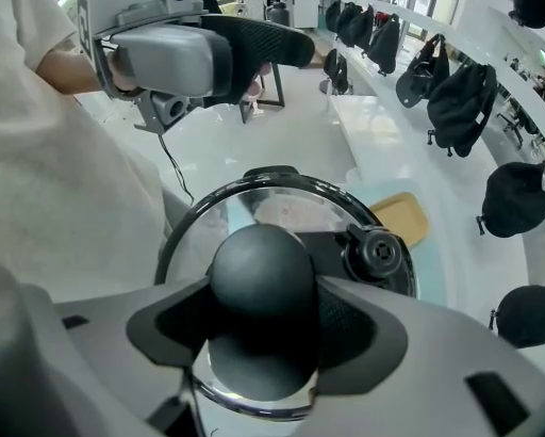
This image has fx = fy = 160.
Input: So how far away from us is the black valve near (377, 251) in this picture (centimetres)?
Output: About 11.3 centimetres.
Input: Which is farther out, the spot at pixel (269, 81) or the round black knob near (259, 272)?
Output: The spot at pixel (269, 81) sits farther back.
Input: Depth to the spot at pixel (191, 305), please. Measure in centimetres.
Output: Around 7.9 centimetres.
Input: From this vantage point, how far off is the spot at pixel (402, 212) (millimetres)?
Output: Roughly 344 millimetres from the viewpoint.
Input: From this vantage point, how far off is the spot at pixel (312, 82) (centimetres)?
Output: Its depth is about 159.3 centimetres.
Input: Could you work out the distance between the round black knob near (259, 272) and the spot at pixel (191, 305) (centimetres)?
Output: Just about 4.3 centimetres.
